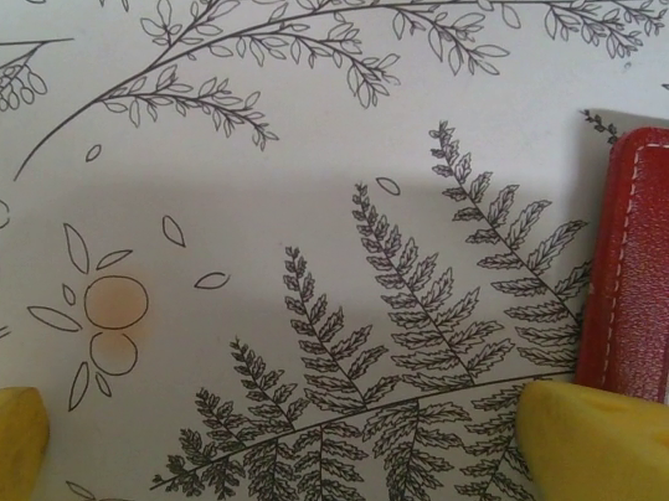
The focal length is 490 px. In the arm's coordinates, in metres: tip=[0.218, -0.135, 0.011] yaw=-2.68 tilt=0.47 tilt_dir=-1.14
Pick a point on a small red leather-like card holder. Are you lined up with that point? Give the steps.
Small red leather-like card holder: pixel (626, 321)
Where the gripper would land: (285, 404)
Gap right in the picture ≈ 0.062 m
Gap up in the picture ≈ 0.016 m
Picture right, in the arm's axes = (cos(yaw), sin(yaw)) = (cos(-2.68), sin(-2.68)) = (-0.895, -0.445)
Picture up, in the arm's axes = (-sin(yaw), cos(yaw)) = (0.445, -0.895)
Move = gap right · picture right + gap up · picture up = 0.062 · (-0.895, -0.445) + 0.016 · (0.445, -0.895) = (-0.048, -0.042) m
New position = tip + move = (0.218, -0.135) + (-0.048, -0.042) = (0.170, -0.177) m
Distance to move = √((-0.048)² + (-0.042)²) = 0.064 m
Lined up (within 0.02 m)? 0.064 ≥ 0.02, so no
